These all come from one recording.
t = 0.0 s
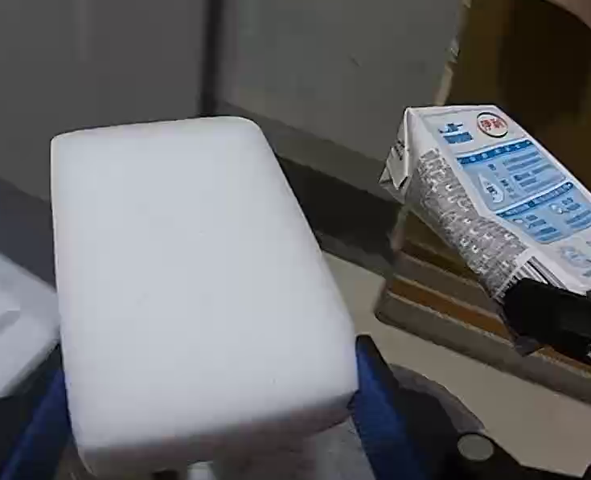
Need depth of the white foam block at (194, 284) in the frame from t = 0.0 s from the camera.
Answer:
Close to 10.5cm.
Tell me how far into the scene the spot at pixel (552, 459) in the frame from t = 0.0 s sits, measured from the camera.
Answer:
About 71.2cm from the camera.
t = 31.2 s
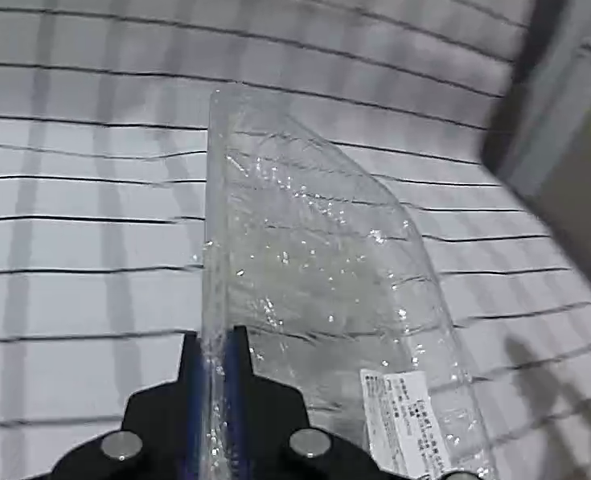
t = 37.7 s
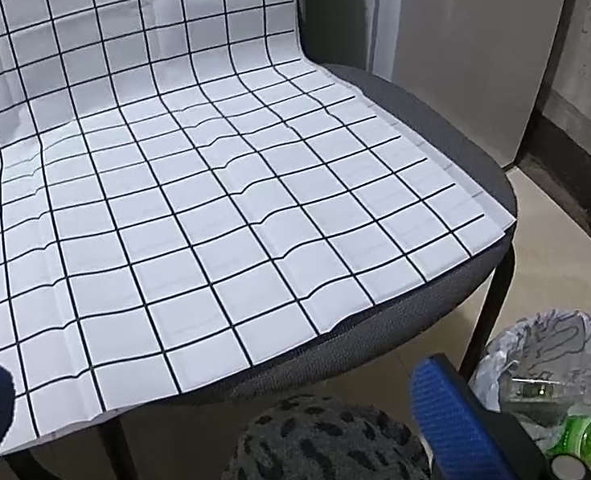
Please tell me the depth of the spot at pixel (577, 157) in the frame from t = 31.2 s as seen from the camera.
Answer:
Roughly 59.6cm.
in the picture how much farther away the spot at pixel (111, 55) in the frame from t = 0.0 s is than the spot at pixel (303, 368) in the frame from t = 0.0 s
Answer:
53.8cm, approximately.
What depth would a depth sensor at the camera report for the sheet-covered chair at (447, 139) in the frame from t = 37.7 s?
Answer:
That's 46.9cm.
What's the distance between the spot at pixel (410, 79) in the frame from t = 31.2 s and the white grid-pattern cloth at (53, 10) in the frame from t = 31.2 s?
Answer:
I get 30.6cm.
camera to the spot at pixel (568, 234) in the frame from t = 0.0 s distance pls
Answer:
About 15.5cm from the camera.
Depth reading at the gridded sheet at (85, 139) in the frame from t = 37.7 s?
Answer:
About 46.7cm.
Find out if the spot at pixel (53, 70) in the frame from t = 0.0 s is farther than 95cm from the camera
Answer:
Nope.
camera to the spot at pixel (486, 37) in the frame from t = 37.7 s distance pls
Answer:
Estimated at 78.8cm.
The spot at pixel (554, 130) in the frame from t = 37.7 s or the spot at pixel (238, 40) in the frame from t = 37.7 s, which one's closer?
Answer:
Should be the spot at pixel (238, 40) in the frame from t = 37.7 s.
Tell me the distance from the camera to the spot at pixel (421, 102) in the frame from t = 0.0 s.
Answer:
Roughly 88.1cm.
